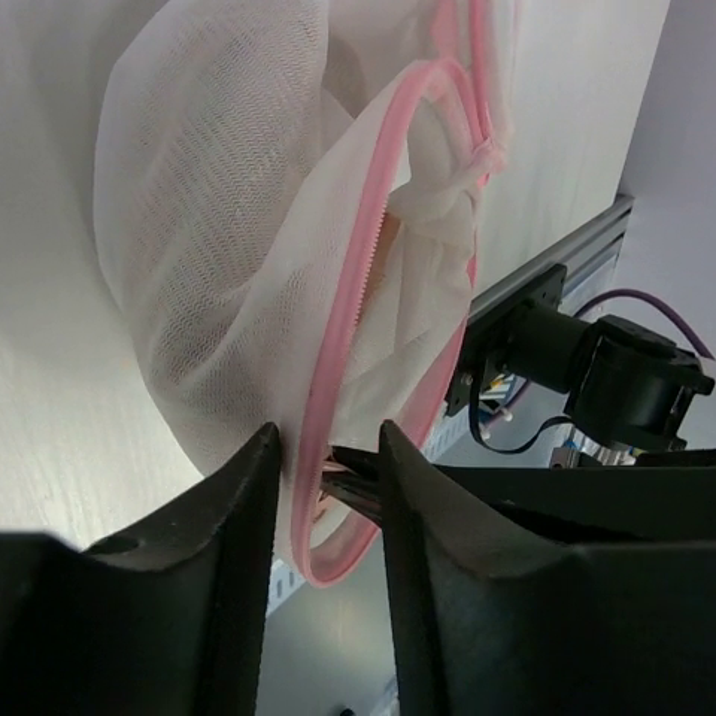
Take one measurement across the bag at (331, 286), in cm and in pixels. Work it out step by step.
Real size ≈ 13.8 cm
Edges: (103, 272), (470, 296)
Size in the image = √((470 - 103)² + (296 - 272)²) = 368 px
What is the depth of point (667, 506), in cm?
14.6
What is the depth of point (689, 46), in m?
0.586
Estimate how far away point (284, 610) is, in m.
0.394
